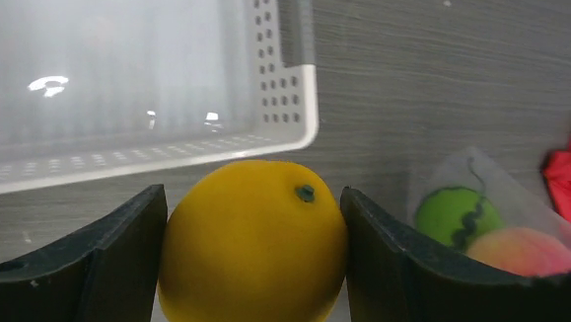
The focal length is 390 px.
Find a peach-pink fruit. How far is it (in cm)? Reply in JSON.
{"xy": [526, 252], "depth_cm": 30.9}
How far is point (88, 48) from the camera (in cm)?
30.6
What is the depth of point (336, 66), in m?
0.418
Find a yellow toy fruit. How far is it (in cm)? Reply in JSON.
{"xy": [253, 255], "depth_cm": 11.0}
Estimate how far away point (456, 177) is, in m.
0.398
